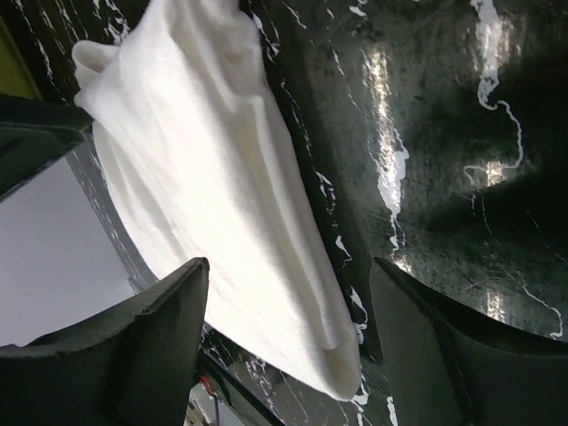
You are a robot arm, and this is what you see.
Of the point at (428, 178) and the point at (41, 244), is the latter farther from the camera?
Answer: Yes.
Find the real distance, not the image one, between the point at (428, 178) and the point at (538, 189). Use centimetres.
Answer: About 3.4 centimeters.
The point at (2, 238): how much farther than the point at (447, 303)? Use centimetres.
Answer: About 61.6 centimeters.
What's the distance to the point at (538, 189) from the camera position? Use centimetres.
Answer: About 10.5 centimeters.
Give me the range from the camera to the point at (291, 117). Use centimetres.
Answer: About 17.1 centimeters.
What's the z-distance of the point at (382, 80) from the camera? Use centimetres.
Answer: About 12.6 centimeters.
